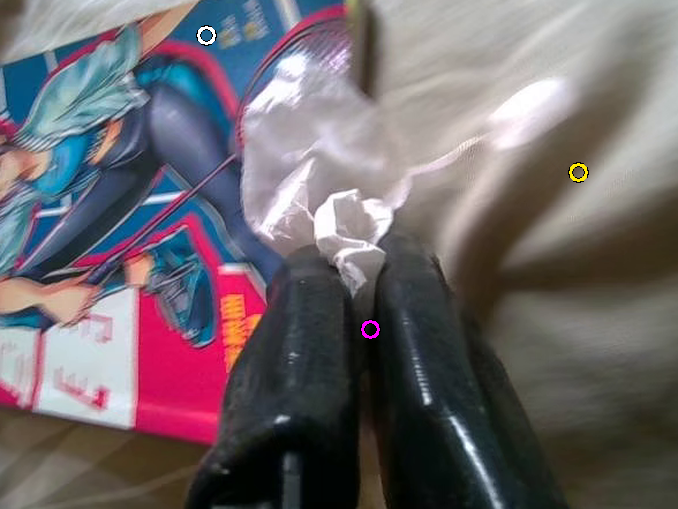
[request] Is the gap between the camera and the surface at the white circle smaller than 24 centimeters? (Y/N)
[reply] Y
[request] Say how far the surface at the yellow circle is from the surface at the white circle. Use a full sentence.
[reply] A string stretched from the surface at the yellow circle to the surface at the white circle would measure 12.0 centimeters.
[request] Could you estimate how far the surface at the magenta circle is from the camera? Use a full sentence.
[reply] In camera coordinates, the surface at the magenta circle has a depth of 8.0 centimeters.
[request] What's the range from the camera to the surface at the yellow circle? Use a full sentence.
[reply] From where the picture was taken, the surface at the yellow circle is about 9.9 centimeters away.
